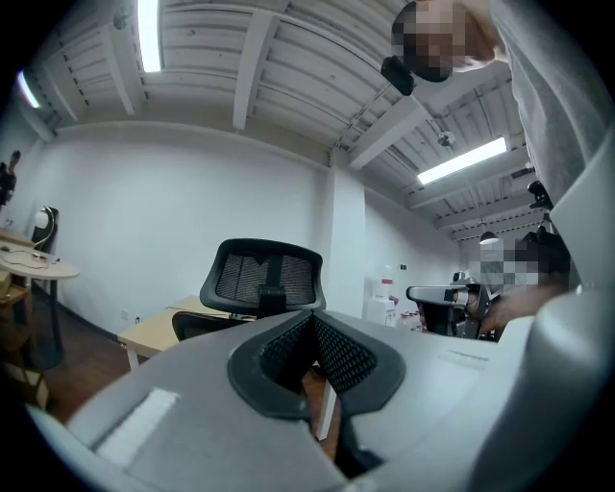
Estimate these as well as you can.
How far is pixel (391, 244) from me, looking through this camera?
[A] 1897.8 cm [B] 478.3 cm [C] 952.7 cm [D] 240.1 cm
D

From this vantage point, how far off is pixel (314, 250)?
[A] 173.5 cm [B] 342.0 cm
A

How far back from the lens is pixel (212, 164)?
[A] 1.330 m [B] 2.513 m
A

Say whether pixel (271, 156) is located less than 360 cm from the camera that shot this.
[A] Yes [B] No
A

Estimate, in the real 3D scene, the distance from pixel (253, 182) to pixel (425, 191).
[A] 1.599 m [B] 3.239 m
B

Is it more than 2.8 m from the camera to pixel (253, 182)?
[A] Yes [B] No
B

